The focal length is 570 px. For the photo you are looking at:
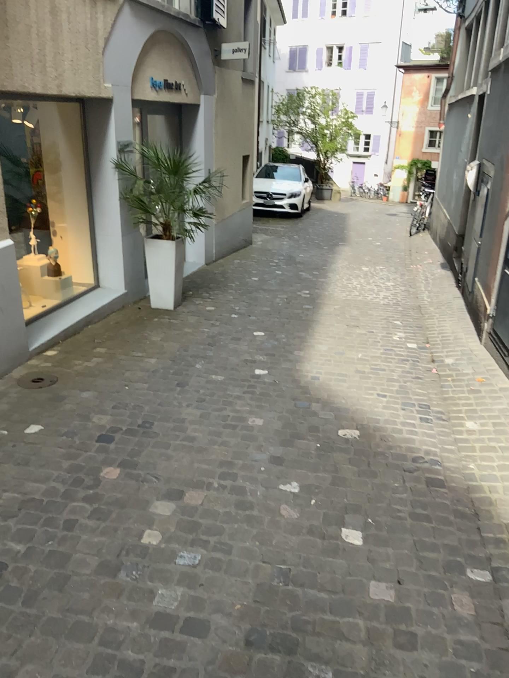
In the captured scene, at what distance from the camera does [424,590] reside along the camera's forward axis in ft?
7.15

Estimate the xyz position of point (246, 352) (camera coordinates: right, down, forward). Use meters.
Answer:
(-0.06, 0.17, 4.63)

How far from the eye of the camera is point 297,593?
2.13 metres

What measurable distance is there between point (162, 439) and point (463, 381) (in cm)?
233

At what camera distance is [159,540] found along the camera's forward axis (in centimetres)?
237

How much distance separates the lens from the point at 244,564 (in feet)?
7.43

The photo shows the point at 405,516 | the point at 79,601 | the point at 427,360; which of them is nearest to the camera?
the point at 79,601

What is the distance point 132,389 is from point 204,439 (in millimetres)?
843

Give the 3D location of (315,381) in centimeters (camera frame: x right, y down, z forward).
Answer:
(45, 36, 412)

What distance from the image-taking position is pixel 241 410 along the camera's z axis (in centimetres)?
359

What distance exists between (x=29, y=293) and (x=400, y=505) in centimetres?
285

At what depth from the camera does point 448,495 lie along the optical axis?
2.79 metres

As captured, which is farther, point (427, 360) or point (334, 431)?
point (427, 360)

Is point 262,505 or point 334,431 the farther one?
point 334,431

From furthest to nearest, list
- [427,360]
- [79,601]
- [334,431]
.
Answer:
[427,360] → [334,431] → [79,601]

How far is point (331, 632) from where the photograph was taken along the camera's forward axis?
6.42 feet

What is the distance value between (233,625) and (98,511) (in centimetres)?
87

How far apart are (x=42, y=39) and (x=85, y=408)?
2523 millimetres

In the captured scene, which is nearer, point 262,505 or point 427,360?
point 262,505

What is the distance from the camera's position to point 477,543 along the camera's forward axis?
2461mm

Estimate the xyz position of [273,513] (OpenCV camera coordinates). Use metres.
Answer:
(0.09, 0.83, 2.59)

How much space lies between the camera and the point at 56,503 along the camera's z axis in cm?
257

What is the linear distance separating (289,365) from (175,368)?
877 millimetres
